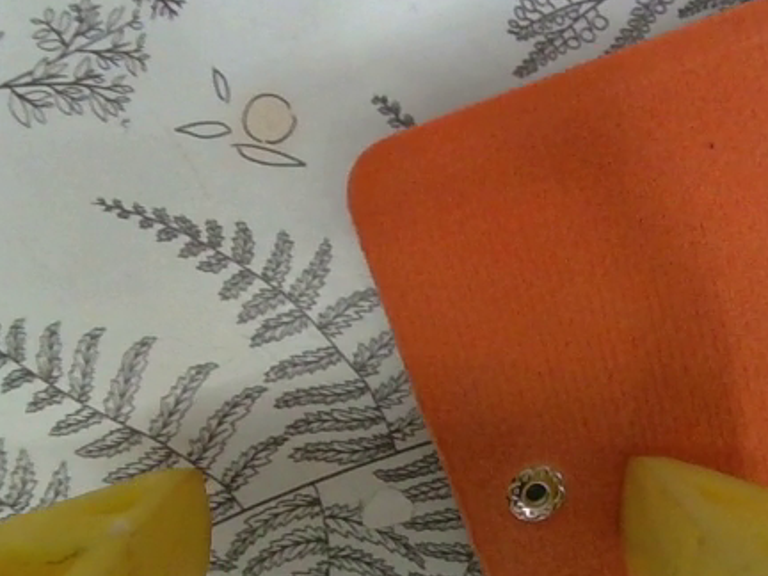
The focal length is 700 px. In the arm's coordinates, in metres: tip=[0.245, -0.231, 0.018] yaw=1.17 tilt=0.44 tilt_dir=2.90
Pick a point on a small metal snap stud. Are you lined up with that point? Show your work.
Small metal snap stud: pixel (536, 489)
Where the gripper would land: (416, 484)
Offset right in the image ~ 0.016 m
Offset up in the image ~ 0.003 m
Image right, in the arm's axes = (cos(yaw), sin(yaw)) = (cos(1.17), sin(1.17)) = (0.390, 0.921)
Image up, in the arm's axes = (-sin(yaw), cos(yaw)) = (-0.921, 0.390)
Move = offset right * image right + offset up * image up = 0.016 * (0.390, 0.921) + 0.003 * (-0.921, 0.390) = (0.003, 0.016) m
New position = tip + move = (0.245, -0.231) + (0.003, 0.016) = (0.248, -0.215) m
Length of the move = sqrt(0.003**2 + 0.016**2) = 0.016 m
Lined up (within 0.02 m)? 0.016 < 0.02, so yes
